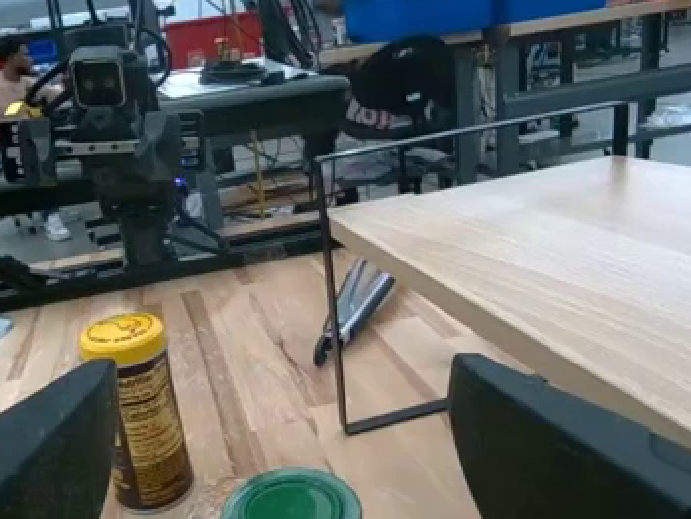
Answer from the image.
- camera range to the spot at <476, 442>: 0.10 m
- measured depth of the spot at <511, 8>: 2.90 m
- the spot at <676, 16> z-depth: 3.40 m
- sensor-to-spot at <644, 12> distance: 3.16 m
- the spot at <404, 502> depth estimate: 0.36 m
